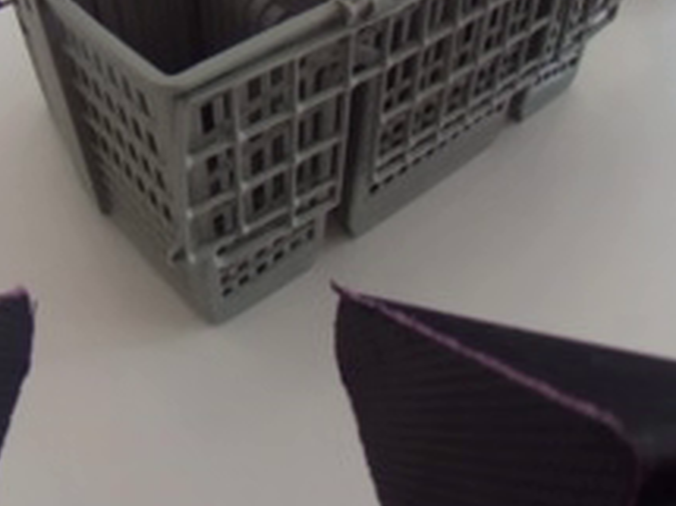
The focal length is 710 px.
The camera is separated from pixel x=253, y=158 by 18.6 centimetres.
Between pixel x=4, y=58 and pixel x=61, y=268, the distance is 13.4 centimetres.
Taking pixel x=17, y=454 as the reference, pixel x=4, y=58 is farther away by 10.2 centimetres.
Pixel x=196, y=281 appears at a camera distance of 22.2 centimetres.
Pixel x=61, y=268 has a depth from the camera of 25.3 centimetres.
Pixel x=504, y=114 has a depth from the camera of 29.9 centimetres.
